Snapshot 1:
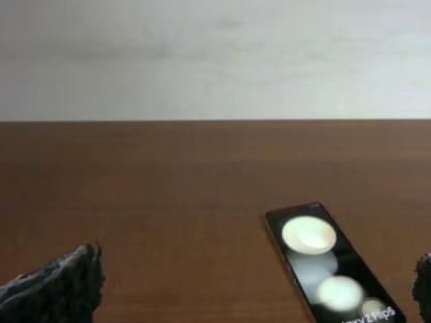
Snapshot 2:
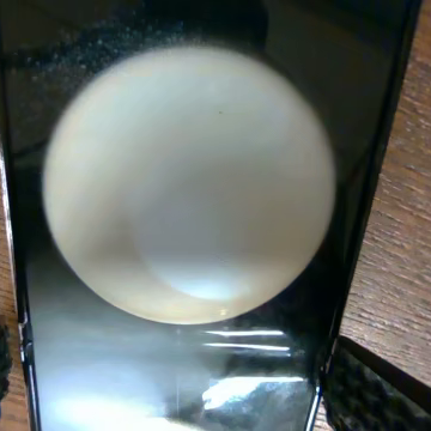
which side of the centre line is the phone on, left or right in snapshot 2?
Left.
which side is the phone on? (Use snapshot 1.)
Right.
